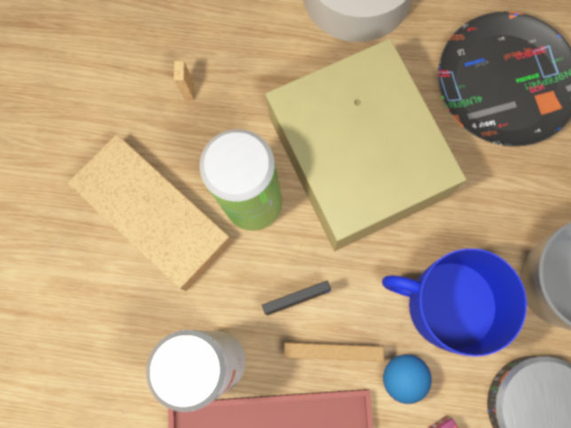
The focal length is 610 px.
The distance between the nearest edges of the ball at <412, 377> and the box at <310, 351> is 0.004 metres.
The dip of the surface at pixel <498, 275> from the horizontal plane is 88°.
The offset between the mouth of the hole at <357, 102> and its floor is 0.005 metres.
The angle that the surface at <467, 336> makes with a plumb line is 90°.
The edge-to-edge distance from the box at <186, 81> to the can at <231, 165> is 0.088 metres.
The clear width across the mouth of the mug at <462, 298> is 0.080 metres.
